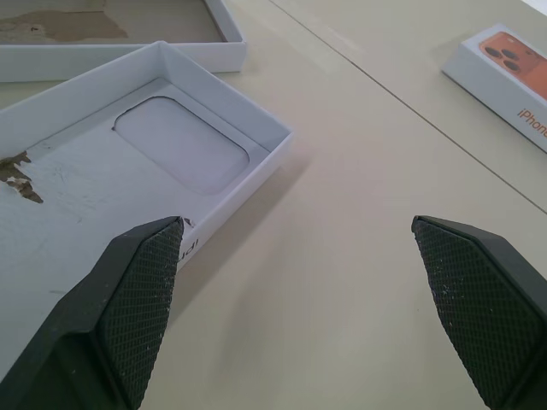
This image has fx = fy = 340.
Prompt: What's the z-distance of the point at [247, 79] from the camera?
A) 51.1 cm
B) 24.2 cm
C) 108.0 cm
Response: B

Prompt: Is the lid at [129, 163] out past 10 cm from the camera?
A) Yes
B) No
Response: A

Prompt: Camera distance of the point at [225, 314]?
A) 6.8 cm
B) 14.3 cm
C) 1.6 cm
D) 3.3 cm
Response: B

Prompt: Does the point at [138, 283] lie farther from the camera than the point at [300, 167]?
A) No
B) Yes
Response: A

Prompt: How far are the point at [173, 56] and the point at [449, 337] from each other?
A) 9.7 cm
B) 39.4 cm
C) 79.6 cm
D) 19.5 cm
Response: D

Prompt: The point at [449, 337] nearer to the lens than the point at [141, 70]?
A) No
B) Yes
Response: B

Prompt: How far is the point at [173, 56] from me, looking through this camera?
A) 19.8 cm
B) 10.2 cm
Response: A

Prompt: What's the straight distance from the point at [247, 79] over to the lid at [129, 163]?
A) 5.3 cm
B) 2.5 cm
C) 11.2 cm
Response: C

